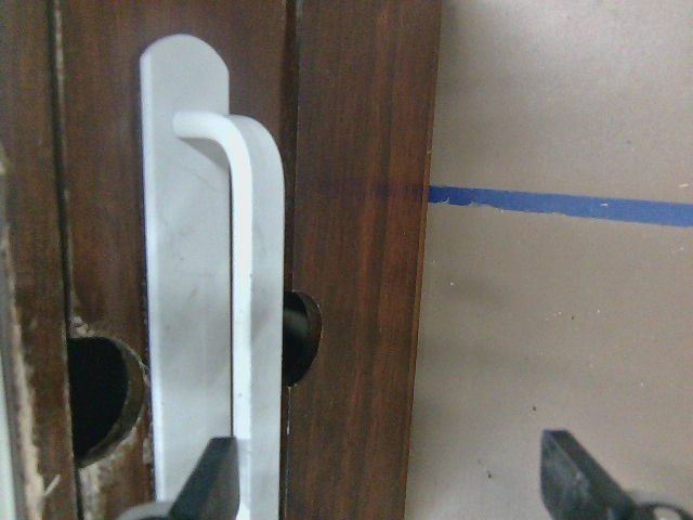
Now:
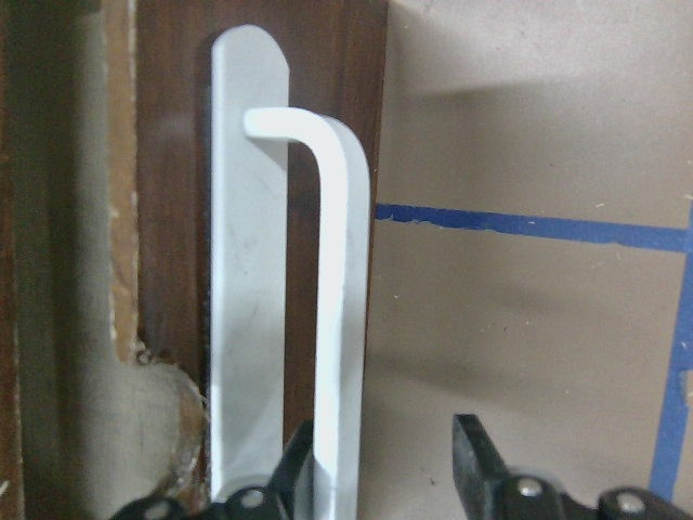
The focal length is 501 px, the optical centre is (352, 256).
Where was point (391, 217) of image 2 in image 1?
[447, 200]
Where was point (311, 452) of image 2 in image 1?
moved
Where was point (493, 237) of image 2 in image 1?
[560, 221]
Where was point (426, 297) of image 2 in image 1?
[484, 284]
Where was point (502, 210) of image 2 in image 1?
[572, 192]
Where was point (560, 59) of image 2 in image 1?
[640, 26]
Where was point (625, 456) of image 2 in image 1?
out of view
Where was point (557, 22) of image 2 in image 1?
out of view
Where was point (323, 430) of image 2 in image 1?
moved
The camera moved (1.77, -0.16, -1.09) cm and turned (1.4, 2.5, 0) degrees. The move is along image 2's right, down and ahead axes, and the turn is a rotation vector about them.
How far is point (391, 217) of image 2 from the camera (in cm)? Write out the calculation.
Match in image 1: (447, 200)
Lens distortion: small
Corrected for the turn = (447, 200) rotated by (-1.4, -2.5, 0) degrees = (424, 213)
Disparity in x = 424 - 391 = 33 px
Pixels from centre = 424 - 352 = 72 px
Depth = (focal length · move right - pixels from centre · move ahead) / disparity = (501 · 1.77 - 72 · (-1.09)) / 33 = (886.77 - (-78.48)) / 33 = 965.25 / 33 = 29.2 cm
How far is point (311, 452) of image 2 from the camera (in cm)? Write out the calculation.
Match in image 1: it moved, so can't triangulate
Estimated depth ≈ 13.5 cm
